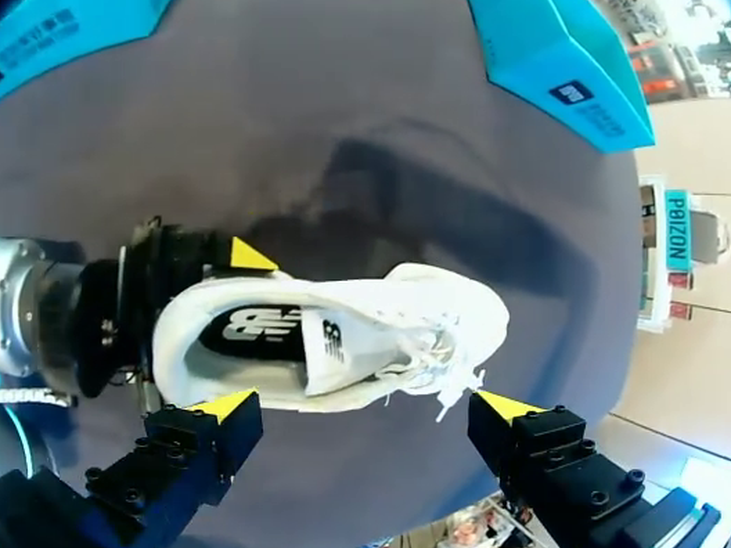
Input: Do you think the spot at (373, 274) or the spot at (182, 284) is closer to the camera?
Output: The spot at (182, 284) is closer to the camera.
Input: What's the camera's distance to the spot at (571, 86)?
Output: It's roughly 25.4cm from the lens.
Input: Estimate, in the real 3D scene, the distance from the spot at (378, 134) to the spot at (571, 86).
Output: It comes to 28.7cm.
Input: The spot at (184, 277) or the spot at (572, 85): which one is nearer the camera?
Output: The closer one is the spot at (184, 277).
